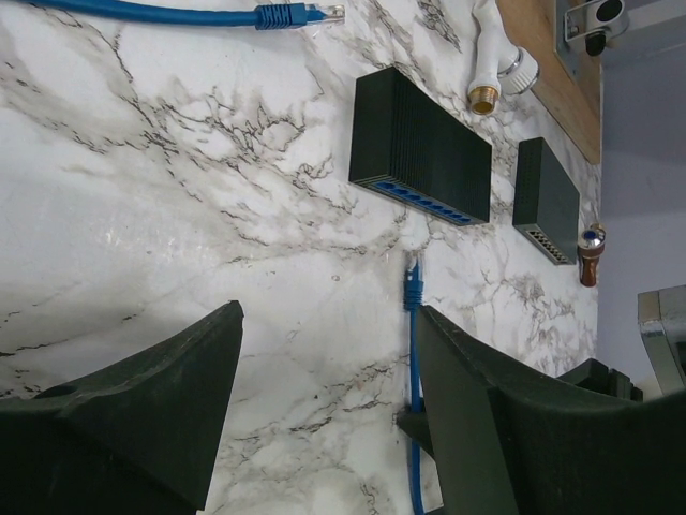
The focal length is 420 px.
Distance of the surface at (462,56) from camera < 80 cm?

Yes.

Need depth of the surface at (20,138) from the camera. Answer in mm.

I'd estimate 134 mm.

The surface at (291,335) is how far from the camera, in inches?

It's 8.5 in away.

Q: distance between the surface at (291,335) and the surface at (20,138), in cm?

It's about 13.7 cm.

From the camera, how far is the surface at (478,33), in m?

Looks like 0.392 m.

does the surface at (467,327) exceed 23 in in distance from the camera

No.

